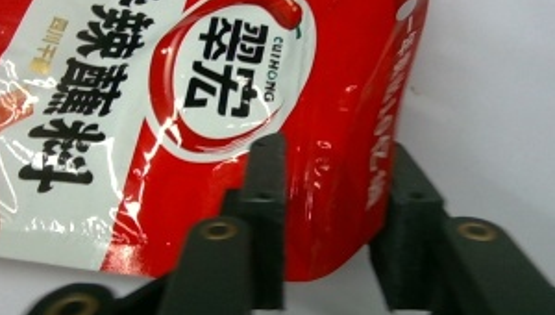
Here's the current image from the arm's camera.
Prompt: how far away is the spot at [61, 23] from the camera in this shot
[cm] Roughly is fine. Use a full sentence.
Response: The distance between the lens and the spot at [61, 23] is 16 cm.

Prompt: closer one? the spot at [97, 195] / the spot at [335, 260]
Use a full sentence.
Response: Out of the spot at [97, 195] and the spot at [335, 260], closest to the camera is the spot at [335, 260].

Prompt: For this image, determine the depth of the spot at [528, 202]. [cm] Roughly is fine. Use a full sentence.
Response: The camera is separated from the spot at [528, 202] by 12 cm.

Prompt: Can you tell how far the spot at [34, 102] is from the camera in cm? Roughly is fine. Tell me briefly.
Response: The spot at [34, 102] sits 15 cm from the camera.

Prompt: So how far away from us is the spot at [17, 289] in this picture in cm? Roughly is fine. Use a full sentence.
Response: From the look of it, the spot at [17, 289] is 13 cm from the camera.

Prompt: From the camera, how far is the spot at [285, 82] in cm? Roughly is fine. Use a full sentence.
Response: The camera sees the spot at [285, 82] at a depth of 14 cm.

